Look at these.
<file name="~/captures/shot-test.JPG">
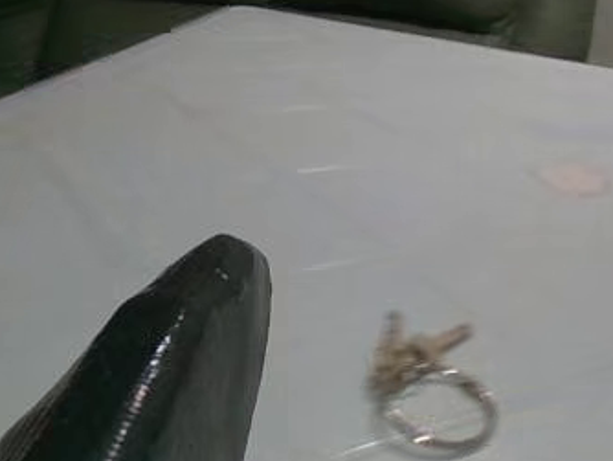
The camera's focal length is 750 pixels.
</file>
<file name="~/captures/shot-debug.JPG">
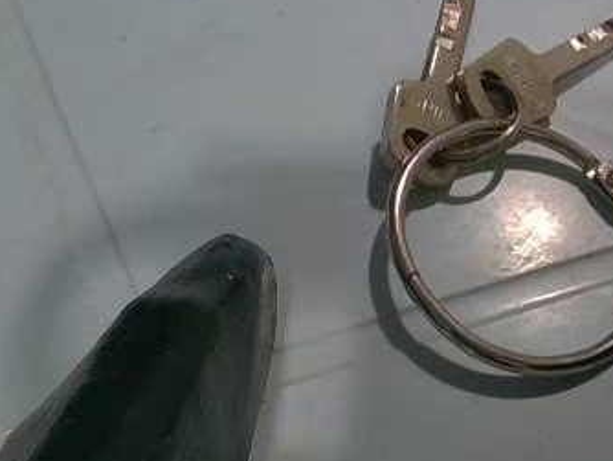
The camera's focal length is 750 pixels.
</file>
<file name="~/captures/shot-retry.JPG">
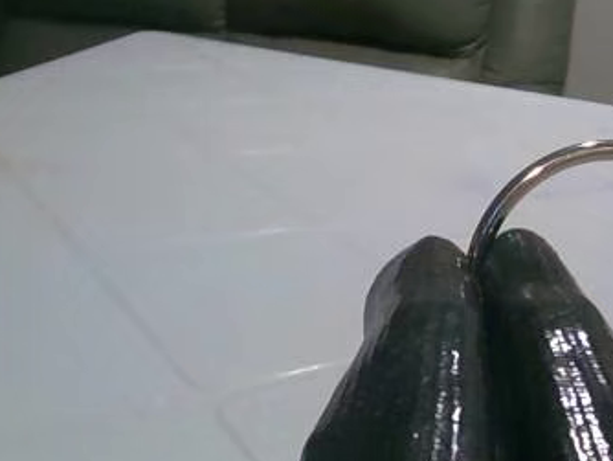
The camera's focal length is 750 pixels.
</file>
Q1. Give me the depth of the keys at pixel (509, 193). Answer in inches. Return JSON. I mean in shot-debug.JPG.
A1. {"answer_in": 4.6}

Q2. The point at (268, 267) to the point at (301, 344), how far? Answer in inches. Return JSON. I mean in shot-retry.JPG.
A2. {"answer_in": 2.6}

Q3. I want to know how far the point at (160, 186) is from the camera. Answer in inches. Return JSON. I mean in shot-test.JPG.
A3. {"answer_in": 16.6}

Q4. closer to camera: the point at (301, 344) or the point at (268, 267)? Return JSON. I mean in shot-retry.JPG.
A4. {"answer": "point at (301, 344)"}

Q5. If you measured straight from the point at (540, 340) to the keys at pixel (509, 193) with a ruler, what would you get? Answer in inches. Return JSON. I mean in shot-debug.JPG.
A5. {"answer_in": 1.0}

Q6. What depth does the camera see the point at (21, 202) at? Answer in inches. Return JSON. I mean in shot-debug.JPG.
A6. {"answer_in": 4.6}

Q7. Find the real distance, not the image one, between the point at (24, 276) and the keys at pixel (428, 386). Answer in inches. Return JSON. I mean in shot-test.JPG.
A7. {"answer_in": 6.9}

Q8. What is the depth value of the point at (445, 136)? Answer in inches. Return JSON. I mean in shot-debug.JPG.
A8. {"answer_in": 4.4}

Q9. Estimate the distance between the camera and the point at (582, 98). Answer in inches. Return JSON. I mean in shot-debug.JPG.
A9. {"answer_in": 5.0}

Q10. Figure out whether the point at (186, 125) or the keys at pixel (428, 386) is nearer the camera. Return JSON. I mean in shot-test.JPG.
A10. {"answer": "keys at pixel (428, 386)"}

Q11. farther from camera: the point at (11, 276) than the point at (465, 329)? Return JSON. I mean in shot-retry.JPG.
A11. {"answer": true}

